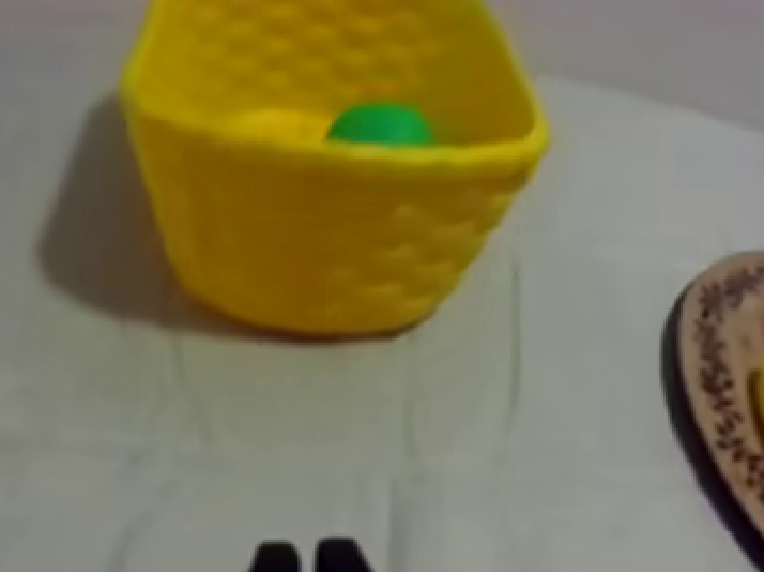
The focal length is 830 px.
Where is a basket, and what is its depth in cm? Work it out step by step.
Pixel: (324, 232)
Opposite edges: (140, 159), (538, 159)
Size in the image = 538 − 140 = 398 px
Actual size ≈ 16.9 cm
Distance from the camera = focal length × actual size / size in the image = 830 × 16.9 / 398 = 35.2 cm
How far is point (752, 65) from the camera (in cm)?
62.8
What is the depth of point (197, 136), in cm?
30.6
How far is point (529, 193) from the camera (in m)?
0.525
